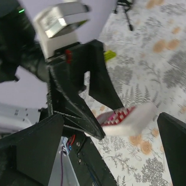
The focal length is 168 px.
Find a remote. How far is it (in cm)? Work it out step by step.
Location: (131, 116)
Opposite edges: (101, 127), (154, 116)
Size in pixels = √((154 - 101)² + (127 - 116)²) = 54 px
Real size ≈ 7.3 cm
Depth = focal length × real size / size in pixels = 168 × 7.3 / 54 = 22.7 cm
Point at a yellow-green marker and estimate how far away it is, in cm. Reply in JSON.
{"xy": [110, 55], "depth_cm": 58.2}
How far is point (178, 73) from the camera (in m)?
0.362
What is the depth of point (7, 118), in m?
0.502
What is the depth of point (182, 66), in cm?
36.0
